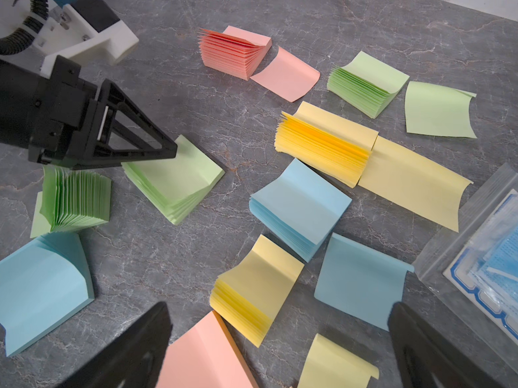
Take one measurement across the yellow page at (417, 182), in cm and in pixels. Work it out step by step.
True span ≈ 6.1 cm
Edges: (406, 208), (429, 159)
Apparent span = √((429 − 406)² + (208 − 159)²) = 54 px
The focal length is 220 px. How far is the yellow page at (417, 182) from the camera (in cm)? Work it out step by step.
Distance from the camera = focal length × true span ÷ apparent span = 220 × 6.1 ÷ 54 = 24.9 cm
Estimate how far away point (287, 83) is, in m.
0.33
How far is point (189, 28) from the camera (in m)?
0.40
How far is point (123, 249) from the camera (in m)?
0.25
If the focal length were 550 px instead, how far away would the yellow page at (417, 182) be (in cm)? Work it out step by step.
Distance from the camera = focal length × true span ÷ apparent span = 550 × 6.1 ÷ 54 = 62.1 cm
